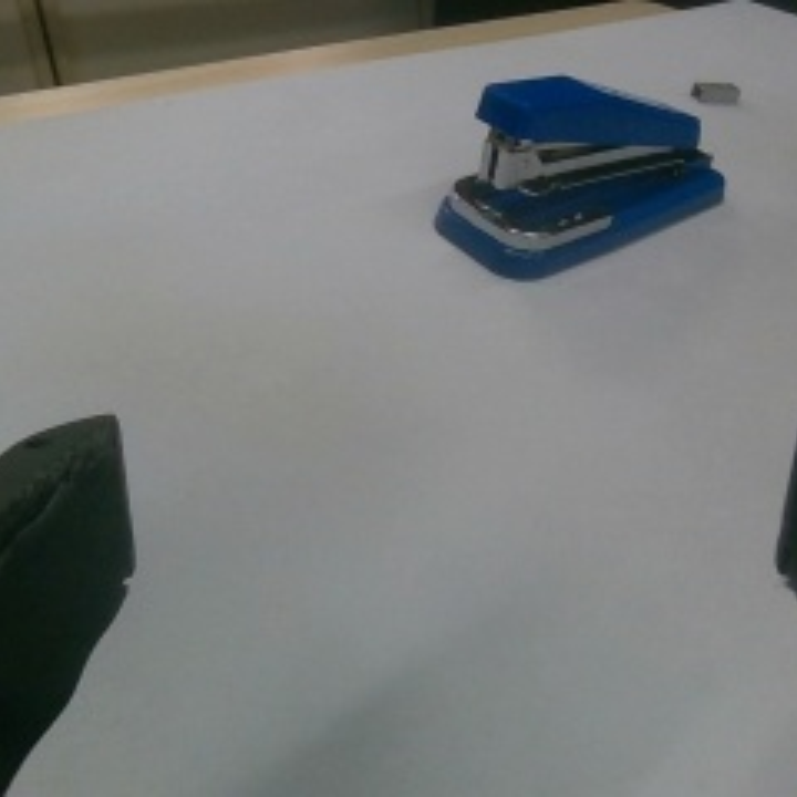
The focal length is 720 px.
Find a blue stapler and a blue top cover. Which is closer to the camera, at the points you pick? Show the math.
Blue stapler: at (596, 174), depth ≈ 28.4 cm
Blue top cover: at (556, 107), depth ≈ 25.0 cm
Compare the depths: 25.0 < 28.4
Answer: blue top cover
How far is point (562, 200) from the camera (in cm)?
28.3
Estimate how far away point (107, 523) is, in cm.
8.3
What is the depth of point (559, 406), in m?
0.22
